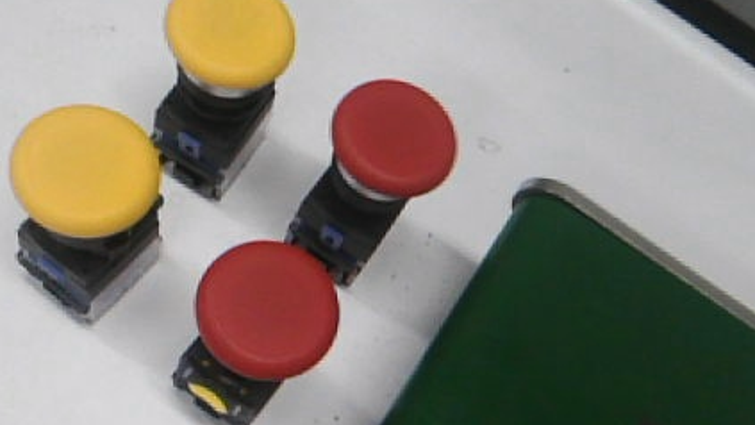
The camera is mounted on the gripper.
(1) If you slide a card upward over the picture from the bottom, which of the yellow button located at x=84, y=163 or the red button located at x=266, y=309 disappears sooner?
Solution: the red button
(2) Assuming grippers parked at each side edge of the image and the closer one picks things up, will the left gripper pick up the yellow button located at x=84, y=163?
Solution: yes
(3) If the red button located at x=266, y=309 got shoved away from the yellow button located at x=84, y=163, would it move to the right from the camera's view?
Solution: yes
